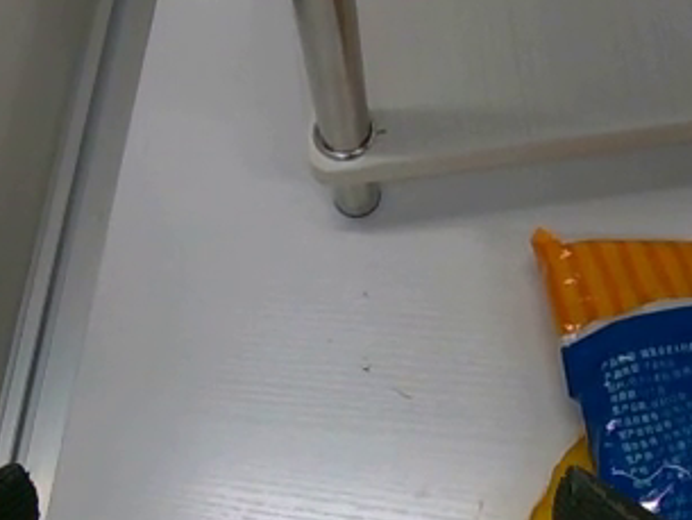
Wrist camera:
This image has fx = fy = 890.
1. Could you estimate how far pixel (x=69, y=205) is from the camera in centimetres? Just the number.
52.1
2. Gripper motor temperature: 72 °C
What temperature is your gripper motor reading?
It's reading 72 °C.
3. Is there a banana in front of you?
No, there isn't.
4. I need to know which is nearer the camera, the shelf leg located at (x=330, y=30) or pixel (x=221, y=239).
shelf leg located at (x=330, y=30)
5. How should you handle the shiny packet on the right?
I should grip it gently so that the packaging doesn't tear or burst.
6. Quick one: how much further out is pixel (x=239, y=98) than pixel (x=572, y=439) in centimetres? Just the number.
9.6
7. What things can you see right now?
I can see a pale shelf with a metal leg, an orange and blue packet, and a metal frame edge on a white surface.
